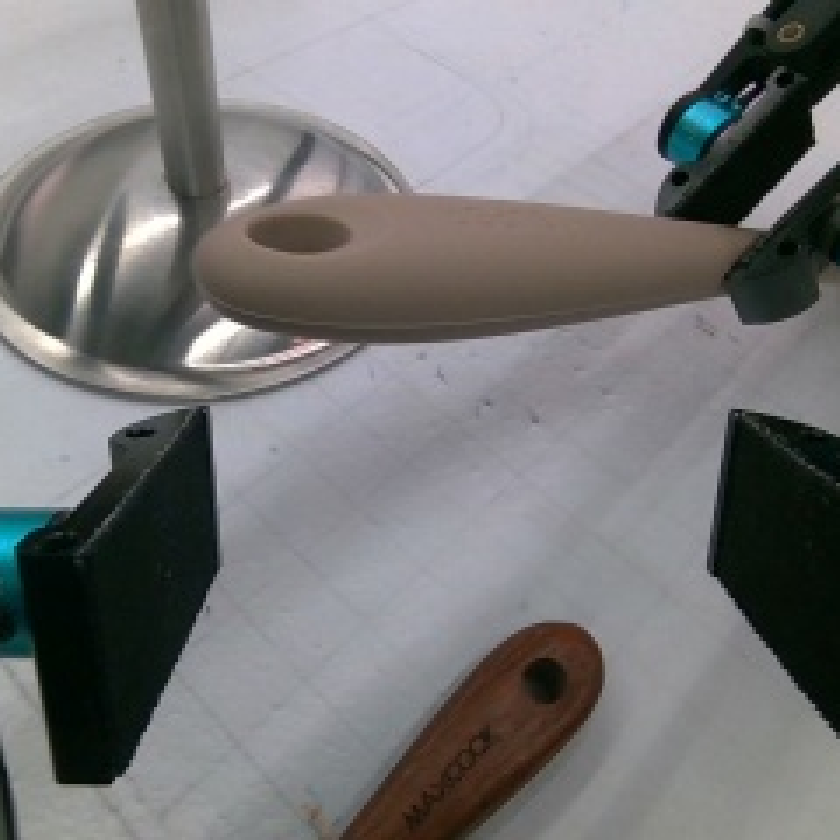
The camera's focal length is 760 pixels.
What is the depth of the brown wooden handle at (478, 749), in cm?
14.9
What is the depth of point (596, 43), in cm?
35.5
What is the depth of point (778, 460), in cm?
8.3
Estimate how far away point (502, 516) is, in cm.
20.1
